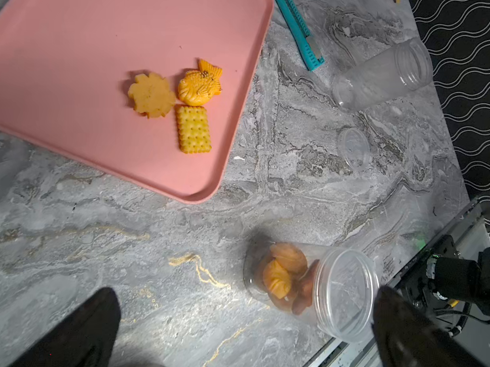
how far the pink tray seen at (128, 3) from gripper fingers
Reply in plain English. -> That's about 28.7 cm.
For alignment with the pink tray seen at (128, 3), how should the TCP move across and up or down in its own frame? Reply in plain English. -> Move 12.1 cm to the left and 9.5 cm up.
